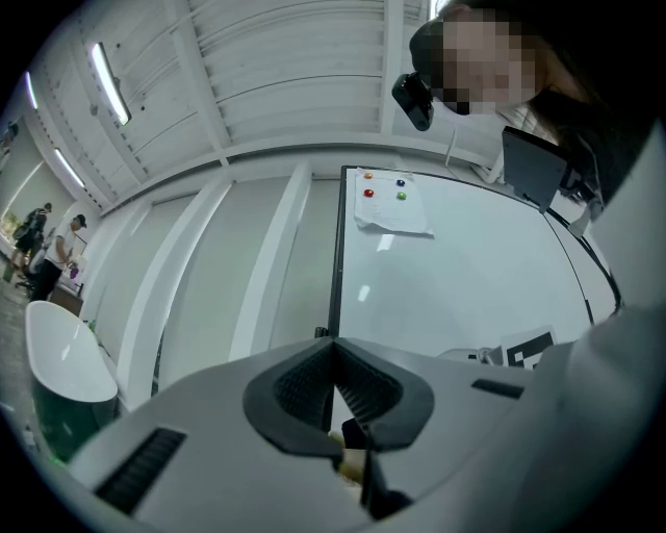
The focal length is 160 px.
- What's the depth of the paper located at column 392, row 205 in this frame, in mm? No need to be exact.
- 430 millimeters
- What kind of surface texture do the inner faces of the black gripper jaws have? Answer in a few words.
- Ridged, grid-like texture
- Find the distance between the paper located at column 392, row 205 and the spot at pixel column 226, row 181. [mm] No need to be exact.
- 1806 millimeters
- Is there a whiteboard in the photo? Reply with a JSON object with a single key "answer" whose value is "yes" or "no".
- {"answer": "yes"}
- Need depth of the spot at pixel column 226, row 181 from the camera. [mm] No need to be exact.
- 1397 millimeters
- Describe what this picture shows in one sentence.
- A wide-angle view from a gripper with black jaws shows a bright room with a white beamed ceiling, a board with a sheet held up by colourful round pieces, a person leaning in at the upper right, and people standing in the background at the left.
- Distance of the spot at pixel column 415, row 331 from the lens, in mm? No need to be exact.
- 259 millimeters
